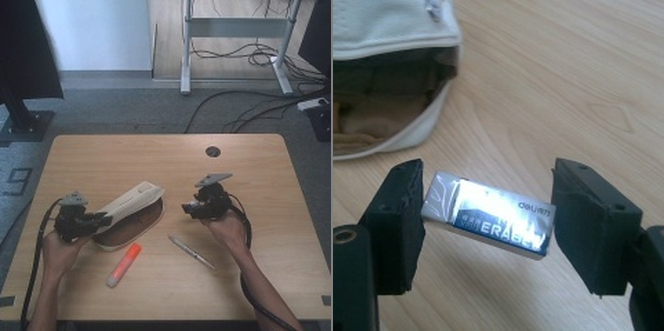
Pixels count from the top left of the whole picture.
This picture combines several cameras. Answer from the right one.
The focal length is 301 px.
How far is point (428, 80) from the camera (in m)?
0.189
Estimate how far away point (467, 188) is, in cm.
9.1
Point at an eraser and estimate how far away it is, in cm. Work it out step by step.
Location: (489, 214)
Opposite edges: (425, 196), (551, 234)
Span in pixels = √((551 − 425)² + (234 − 196)²) = 132 px
Real span ≈ 3.9 cm
Distance = focal length × real span ÷ span in pixels = 301 × 3.9 ÷ 132 = 8.9 cm
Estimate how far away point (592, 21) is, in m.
0.230
